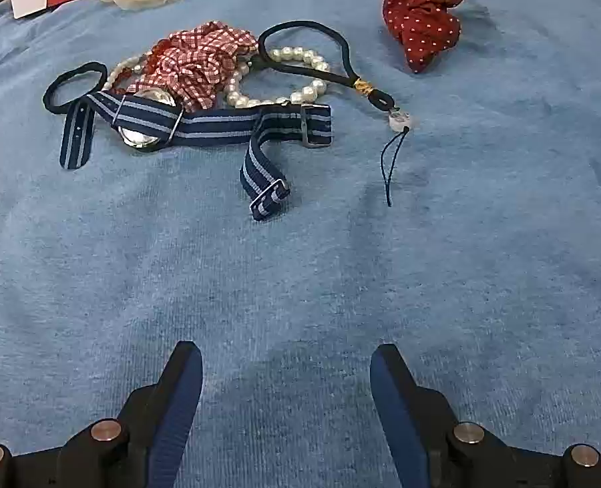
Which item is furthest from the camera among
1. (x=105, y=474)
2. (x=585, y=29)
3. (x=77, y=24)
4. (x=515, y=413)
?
(x=77, y=24)

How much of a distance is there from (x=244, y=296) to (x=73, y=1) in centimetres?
51.5

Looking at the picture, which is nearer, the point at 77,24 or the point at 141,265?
the point at 141,265

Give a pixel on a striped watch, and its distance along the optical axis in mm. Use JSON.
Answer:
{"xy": [157, 125], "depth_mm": 213}

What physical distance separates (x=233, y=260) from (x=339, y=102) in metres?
0.116

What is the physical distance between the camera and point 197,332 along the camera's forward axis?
0.151 meters

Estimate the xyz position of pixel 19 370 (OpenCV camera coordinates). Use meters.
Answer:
(-0.124, 0.056, 0.144)

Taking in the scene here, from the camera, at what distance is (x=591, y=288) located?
0.139m

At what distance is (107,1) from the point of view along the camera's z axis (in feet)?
1.214

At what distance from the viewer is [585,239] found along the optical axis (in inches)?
5.99

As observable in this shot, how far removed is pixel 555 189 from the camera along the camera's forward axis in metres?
0.171

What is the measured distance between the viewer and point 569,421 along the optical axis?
0.112 meters

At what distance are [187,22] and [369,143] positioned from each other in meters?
0.222

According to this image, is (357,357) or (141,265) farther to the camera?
(141,265)

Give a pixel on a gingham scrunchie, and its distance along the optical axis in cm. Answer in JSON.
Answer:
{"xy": [205, 54], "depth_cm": 22.3}

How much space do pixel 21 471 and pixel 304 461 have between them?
88 mm

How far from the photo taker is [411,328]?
14.3cm

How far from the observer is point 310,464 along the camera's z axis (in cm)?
12.0

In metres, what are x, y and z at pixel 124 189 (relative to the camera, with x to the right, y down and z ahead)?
(-0.094, -0.029, 0.204)
